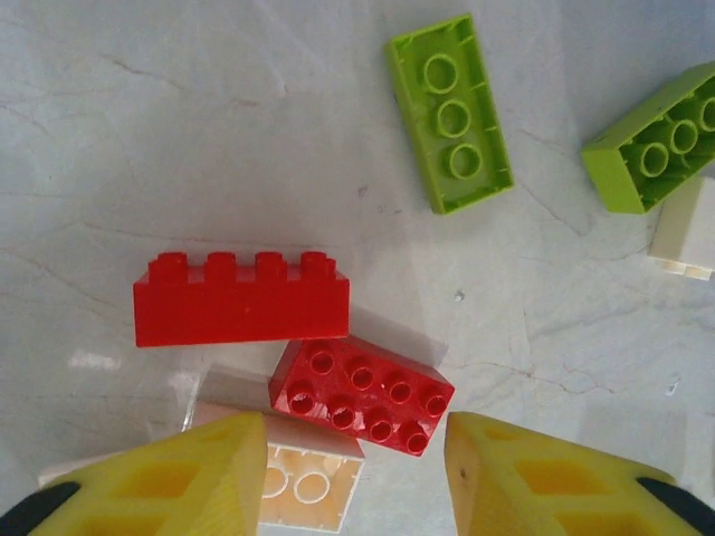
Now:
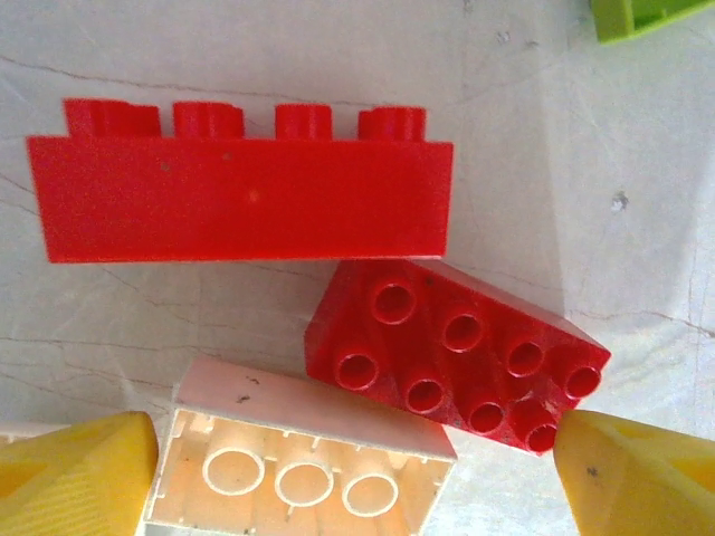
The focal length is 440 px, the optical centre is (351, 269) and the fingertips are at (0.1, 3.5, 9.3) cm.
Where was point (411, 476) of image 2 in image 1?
[337, 473]
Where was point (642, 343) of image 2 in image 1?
[486, 382]
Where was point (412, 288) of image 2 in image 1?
[333, 354]
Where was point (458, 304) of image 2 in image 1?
[360, 362]
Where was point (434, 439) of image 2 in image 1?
[350, 446]
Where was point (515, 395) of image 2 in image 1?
[397, 416]
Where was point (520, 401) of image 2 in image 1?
[401, 420]
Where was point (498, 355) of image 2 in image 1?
[386, 391]
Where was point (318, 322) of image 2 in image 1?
[278, 375]
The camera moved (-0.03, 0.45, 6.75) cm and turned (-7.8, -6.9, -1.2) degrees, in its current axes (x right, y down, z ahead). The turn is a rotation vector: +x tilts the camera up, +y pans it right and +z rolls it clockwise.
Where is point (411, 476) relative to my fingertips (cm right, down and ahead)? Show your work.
In image 1: (337, 473)
Lens distortion: small
Corrected for the turn = (337, 473) rotated by (7.8, 6.9, 1.2) degrees = (386, 405)
Disparity in y = 405 - 476 = -71 px
Pixels from centre = 405 - 269 = 136 px
Depth = (focal length * move down - pixels from centre * move ahead) / disparity = (440 * 0.45 - 136 * 6.75) / (-71) = (198 - 918) / (-71) = -720 / (-71) = 10.1 cm
Right of the camera = (x - centre x) * depth / focal length = (411 - 351) * 10.1 / 440 = 1.4 cm
Down from the camera = (y - centre y) * depth / focal length = (476 - 269) * 10.1 / 440 = 4.8 cm
From the fingertips = (right, down, depth) - fingertips = (1.4, 4.8, 10.1) - (0.1, 3.5, 9.3) = (1.3, 1.3, 0.8) cm
Would the fingertips close on that exact spot? maybe
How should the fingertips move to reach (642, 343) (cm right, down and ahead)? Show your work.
In image 1: (486, 382)
Lens distortion: small
Corrected for the turn = (486, 382) rotated by (7.8, 6.9, 1.2) degrees = (540, 327)
Disparity in x = 540 - 642 = -102 px
Pixels from centre = 540 - 351 = 189 px
Depth = (focal length * move right - pixels from centre * move ahead) / disparity = (440 * (-0.03) - 189 * 6.75) / (-102) = (-13.2 - 1275.75) / (-102) = -1288.95 / (-102) = 12.6 cm
Right of the camera: about 8.5 cm
Down from the camera: about 2.1 cm
From the fingertips = (right, down, depth) - fingertips = (8.5, 2.1, 12.6) - (0.1, 3.5, 9.3) = (8.4, -1.4, 3.3) cm
Would the fingertips close on that exact spot? no
